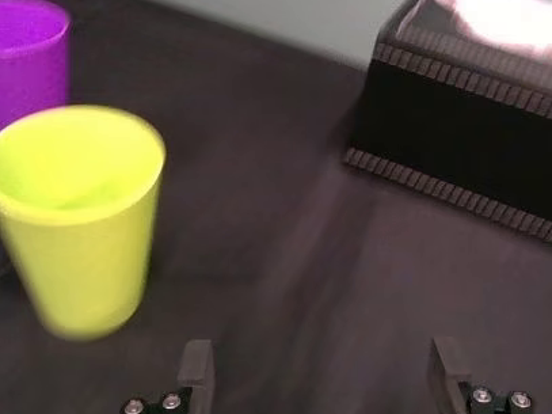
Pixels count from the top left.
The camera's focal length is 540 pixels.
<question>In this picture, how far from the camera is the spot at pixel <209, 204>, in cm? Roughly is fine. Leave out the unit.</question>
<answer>31</answer>
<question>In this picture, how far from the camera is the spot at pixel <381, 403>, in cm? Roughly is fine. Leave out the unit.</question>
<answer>23</answer>
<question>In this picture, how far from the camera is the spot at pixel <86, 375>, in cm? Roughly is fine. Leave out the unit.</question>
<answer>22</answer>
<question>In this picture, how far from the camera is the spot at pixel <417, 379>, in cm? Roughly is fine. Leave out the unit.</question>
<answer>24</answer>
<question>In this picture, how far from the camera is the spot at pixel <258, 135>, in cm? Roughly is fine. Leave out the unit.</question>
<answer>37</answer>
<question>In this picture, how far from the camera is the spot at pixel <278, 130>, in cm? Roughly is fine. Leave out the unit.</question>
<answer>37</answer>
